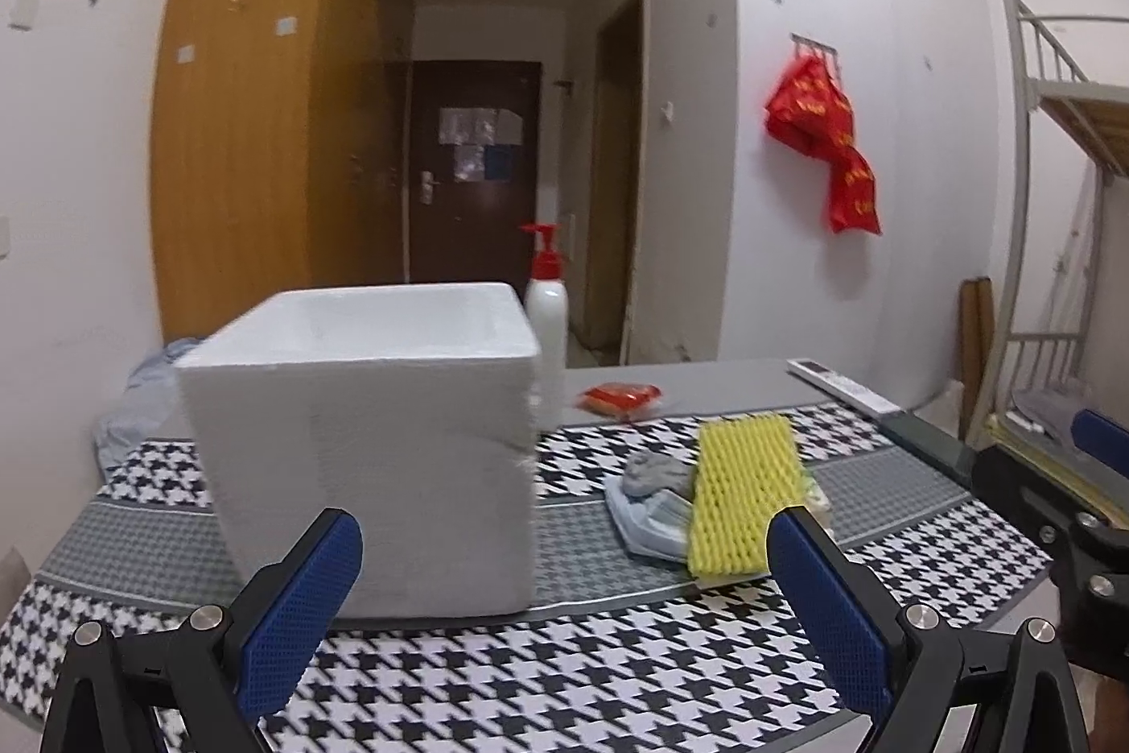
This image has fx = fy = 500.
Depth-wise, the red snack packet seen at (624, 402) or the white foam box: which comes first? the white foam box
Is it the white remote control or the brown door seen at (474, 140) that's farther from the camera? the brown door
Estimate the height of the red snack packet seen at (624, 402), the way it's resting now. 2.7 centimeters
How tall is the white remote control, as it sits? 2.1 centimeters
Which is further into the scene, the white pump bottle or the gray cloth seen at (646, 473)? the white pump bottle
